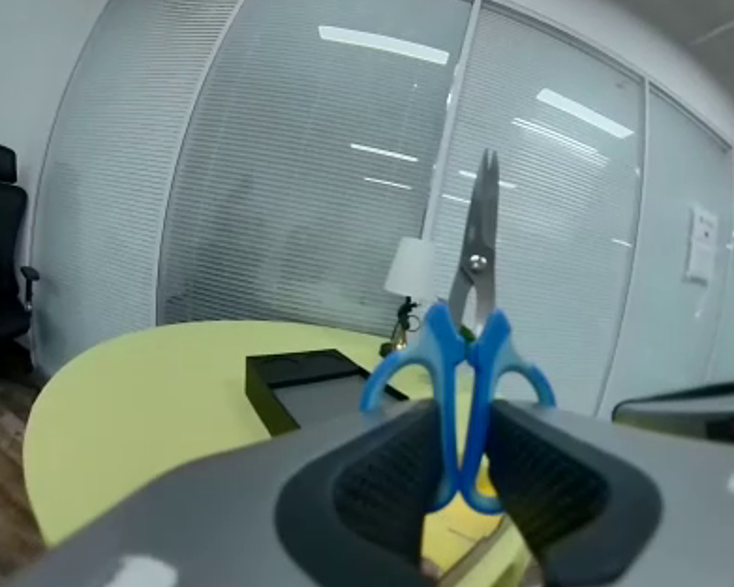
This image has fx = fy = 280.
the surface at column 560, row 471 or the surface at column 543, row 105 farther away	the surface at column 543, row 105
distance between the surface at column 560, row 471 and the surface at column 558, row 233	130.5 cm
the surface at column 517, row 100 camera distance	96.3 cm
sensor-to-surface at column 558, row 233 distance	104.6 cm
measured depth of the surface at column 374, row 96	101.5 cm
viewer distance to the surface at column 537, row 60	91.6 cm
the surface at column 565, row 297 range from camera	108.9 cm
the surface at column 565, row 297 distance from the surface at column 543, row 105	93.2 cm
